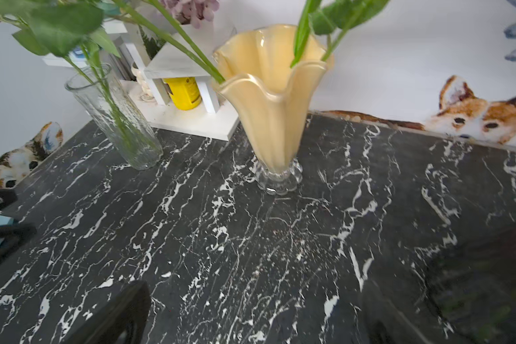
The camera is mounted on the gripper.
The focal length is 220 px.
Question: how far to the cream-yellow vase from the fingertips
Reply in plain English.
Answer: The cream-yellow vase is located 18.2 centimeters from the end effector's fingertips.

